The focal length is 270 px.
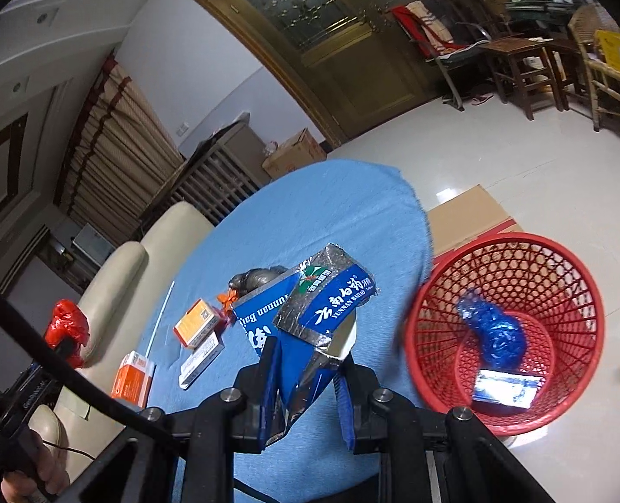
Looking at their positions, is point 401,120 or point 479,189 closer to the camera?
point 479,189

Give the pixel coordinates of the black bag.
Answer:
(257, 281)

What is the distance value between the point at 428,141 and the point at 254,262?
1707 millimetres

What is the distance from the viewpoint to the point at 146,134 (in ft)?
8.524

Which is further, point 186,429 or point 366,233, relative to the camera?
point 366,233

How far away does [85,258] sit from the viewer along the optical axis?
11.229 ft

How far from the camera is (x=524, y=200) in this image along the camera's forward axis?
0.894 metres

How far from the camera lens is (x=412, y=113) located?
2.209 meters

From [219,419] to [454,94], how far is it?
7.629 feet

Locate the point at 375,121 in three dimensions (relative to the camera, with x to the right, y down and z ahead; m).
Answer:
(0.671, -1.346, 2.481)

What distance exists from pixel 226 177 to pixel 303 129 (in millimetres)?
949

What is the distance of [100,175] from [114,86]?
1.450 meters

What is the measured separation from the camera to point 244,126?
8.183 ft

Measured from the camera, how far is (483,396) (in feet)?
0.783

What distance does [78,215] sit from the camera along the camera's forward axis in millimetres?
3455

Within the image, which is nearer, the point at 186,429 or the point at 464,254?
the point at 186,429

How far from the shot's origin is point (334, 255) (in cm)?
10.9

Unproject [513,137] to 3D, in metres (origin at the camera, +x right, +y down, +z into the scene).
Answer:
(1.213, -0.714, 1.153)
